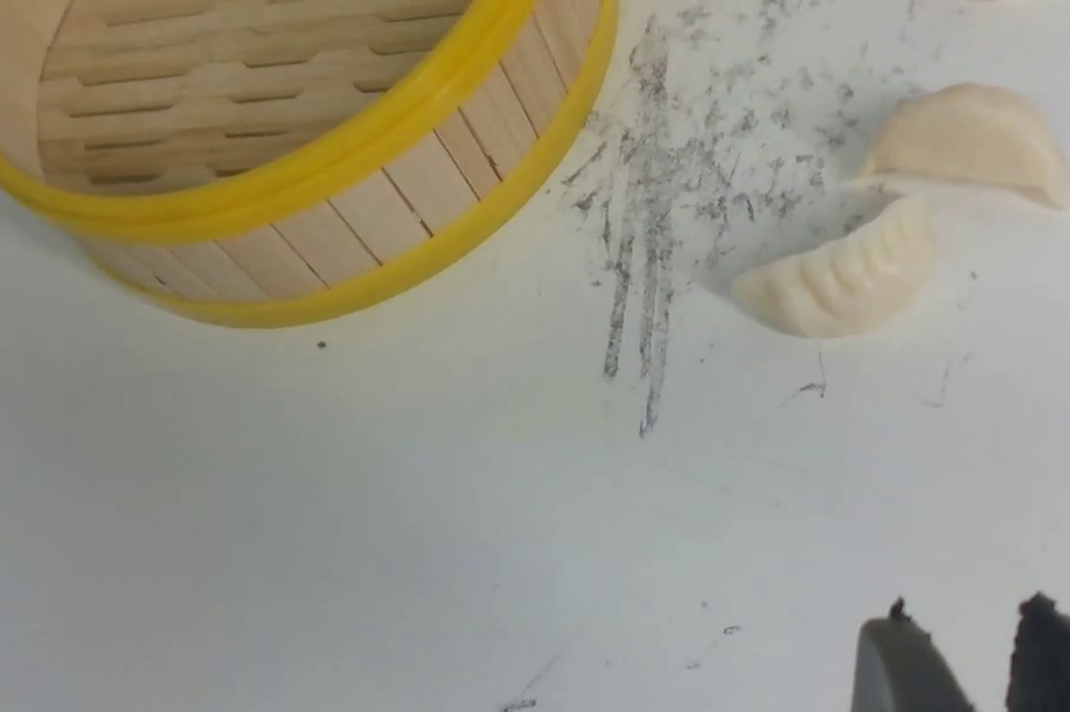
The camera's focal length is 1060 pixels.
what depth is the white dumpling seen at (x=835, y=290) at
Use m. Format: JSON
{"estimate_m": 0.282}
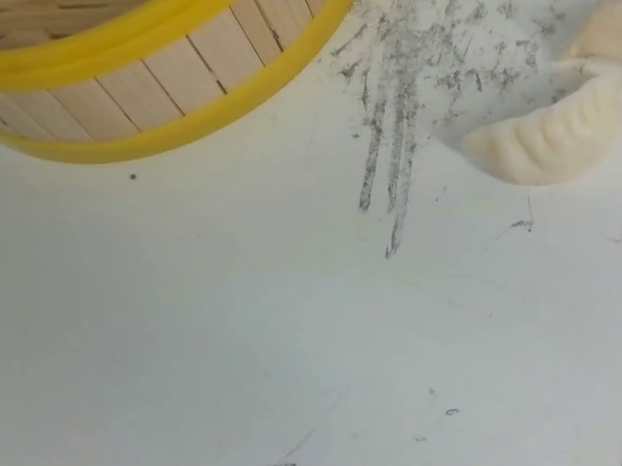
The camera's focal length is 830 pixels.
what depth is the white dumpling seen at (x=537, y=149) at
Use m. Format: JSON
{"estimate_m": 0.281}
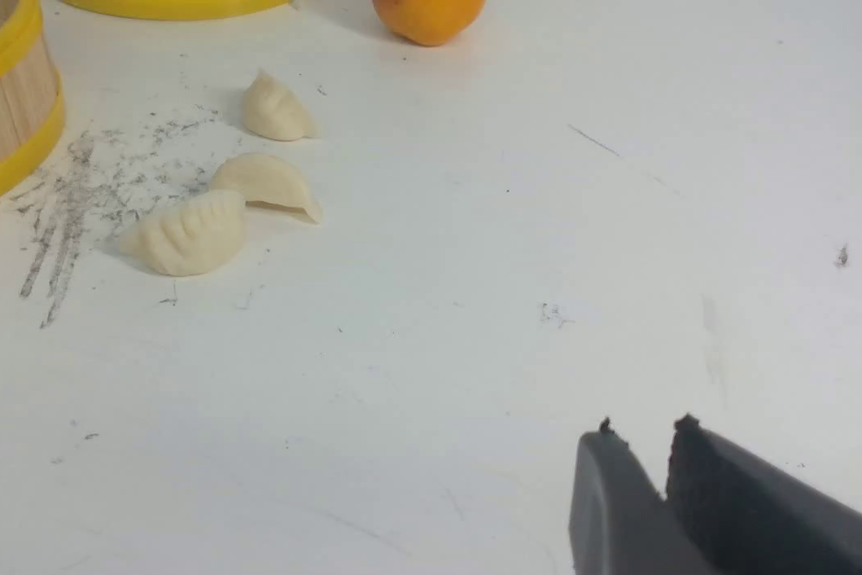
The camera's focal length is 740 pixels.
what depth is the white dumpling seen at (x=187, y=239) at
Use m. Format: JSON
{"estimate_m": 0.314}
